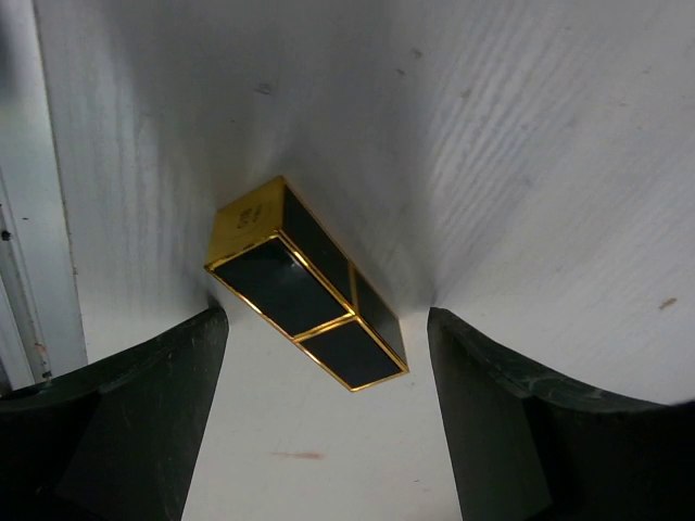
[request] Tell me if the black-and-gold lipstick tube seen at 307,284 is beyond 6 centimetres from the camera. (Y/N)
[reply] Y
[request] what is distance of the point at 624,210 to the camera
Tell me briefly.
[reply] The camera is separated from the point at 624,210 by 12.7 centimetres.
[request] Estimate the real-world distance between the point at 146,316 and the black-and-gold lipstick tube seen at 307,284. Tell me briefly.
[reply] From the point at 146,316 to the black-and-gold lipstick tube seen at 307,284 it is 7.2 centimetres.
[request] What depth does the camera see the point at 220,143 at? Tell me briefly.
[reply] Looking through the camera, the point at 220,143 is about 10.4 centimetres away.
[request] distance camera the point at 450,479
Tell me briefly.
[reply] In camera coordinates, the point at 450,479 has a depth of 28.5 centimetres.
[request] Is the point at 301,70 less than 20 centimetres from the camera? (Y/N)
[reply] Y
